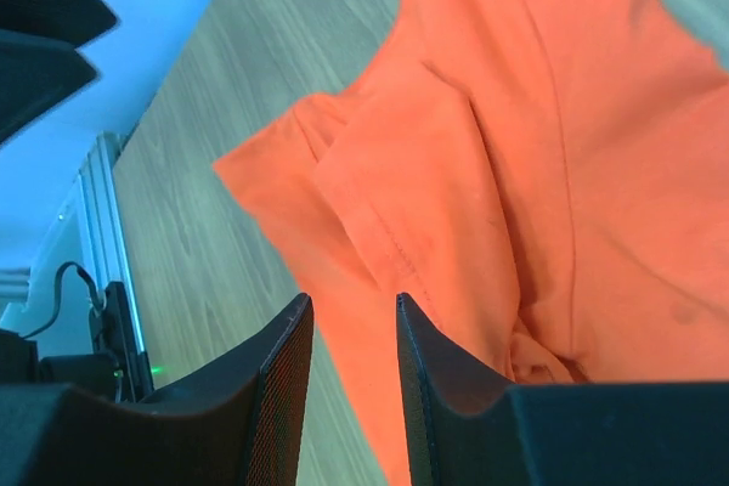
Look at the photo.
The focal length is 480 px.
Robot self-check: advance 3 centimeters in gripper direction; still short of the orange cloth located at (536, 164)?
yes
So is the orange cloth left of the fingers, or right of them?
right
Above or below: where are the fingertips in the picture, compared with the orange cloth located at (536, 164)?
below
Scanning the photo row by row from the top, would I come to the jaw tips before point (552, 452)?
yes
